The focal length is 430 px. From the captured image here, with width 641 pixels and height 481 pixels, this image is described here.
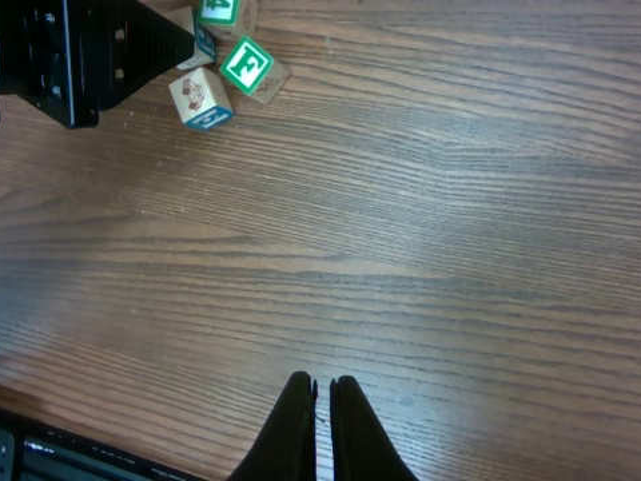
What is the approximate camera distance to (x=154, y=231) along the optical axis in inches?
14.02

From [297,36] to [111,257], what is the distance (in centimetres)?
23.4

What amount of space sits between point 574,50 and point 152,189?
0.319m

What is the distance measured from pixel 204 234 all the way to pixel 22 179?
0.612 ft

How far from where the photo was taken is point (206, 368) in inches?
13.78

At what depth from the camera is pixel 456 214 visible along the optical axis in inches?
11.49

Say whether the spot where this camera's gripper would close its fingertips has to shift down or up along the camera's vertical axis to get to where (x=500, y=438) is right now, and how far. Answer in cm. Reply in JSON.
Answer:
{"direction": "down", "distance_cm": 10.1}

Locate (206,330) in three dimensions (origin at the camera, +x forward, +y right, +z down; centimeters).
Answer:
(34.8, -9.1, 7.2)

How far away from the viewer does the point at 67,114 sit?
211 mm

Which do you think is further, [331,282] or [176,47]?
[331,282]

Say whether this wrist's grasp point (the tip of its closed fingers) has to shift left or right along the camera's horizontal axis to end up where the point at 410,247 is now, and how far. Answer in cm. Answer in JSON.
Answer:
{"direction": "right", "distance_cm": 6.0}

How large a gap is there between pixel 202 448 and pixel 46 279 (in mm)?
202

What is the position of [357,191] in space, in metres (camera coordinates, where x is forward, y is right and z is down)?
(0.309, 0.026, -0.035)

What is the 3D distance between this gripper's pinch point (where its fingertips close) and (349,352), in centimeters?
22.8

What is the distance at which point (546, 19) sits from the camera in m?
0.270

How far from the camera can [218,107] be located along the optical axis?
1.009 ft

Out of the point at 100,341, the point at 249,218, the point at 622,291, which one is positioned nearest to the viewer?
the point at 622,291

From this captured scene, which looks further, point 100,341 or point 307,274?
point 100,341

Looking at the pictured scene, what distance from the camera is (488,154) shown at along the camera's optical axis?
0.284m

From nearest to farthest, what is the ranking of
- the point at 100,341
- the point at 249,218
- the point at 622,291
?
the point at 622,291 < the point at 249,218 < the point at 100,341

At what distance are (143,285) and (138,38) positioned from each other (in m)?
0.197

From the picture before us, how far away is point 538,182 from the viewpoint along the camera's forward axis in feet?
0.908

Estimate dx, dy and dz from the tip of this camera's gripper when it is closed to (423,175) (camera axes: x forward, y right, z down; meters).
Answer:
(0.201, 0.069, -0.079)

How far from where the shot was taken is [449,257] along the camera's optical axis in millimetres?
294

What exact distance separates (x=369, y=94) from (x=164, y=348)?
25.7cm

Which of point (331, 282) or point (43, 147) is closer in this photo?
point (331, 282)

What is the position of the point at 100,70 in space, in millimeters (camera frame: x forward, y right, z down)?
(209, -105, -82)
